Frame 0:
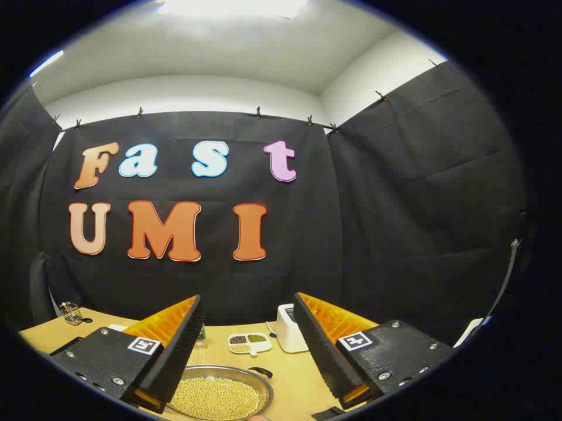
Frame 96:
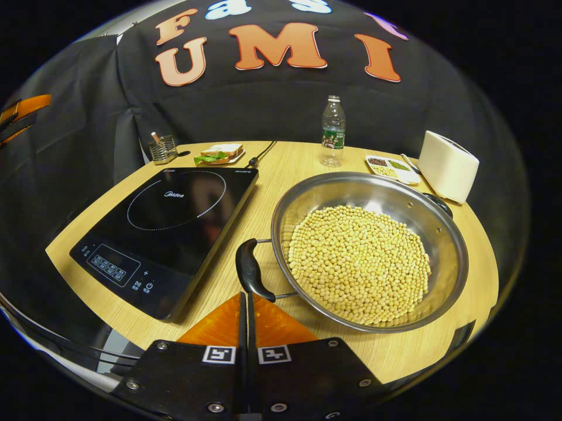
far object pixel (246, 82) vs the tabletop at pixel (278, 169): pixel (246, 82)
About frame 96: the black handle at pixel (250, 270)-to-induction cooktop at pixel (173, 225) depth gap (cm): 8.5
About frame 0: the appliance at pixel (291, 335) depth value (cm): 45.5
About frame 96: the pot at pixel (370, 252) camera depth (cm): 25.6
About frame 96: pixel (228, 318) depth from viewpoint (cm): 9.5
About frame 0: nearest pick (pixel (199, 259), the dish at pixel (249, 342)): dish at pixel (249, 342)
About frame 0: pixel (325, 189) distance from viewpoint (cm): 108.6
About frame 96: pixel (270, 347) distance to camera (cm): 6.9
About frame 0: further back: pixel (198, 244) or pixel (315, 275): pixel (315, 275)
